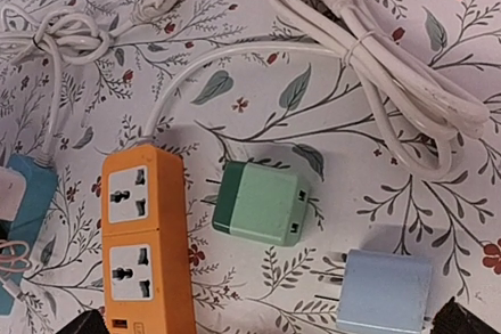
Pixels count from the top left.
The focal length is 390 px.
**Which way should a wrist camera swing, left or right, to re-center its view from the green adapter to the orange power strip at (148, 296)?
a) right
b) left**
b)

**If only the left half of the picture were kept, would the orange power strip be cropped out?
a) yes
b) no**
b)

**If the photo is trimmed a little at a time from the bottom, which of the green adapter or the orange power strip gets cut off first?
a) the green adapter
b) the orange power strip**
b)

